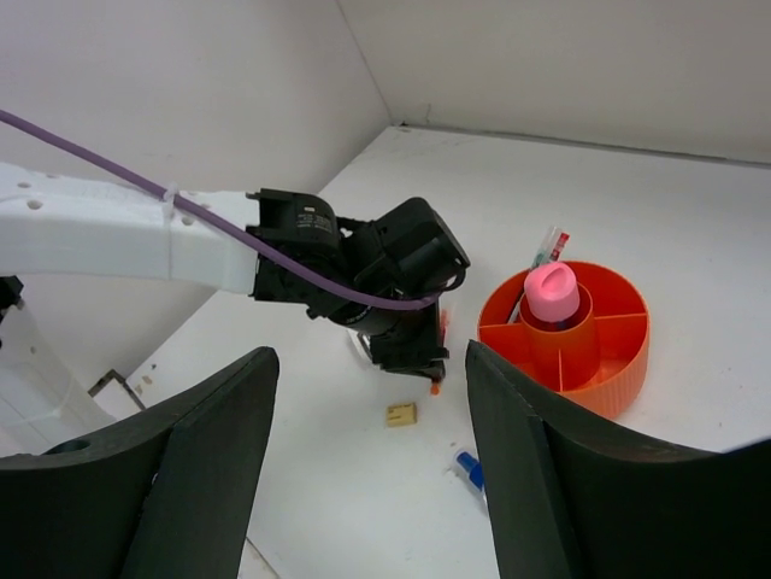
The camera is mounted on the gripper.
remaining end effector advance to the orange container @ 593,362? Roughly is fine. About 149 mm
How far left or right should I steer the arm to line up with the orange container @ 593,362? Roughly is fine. 195 mm to the right
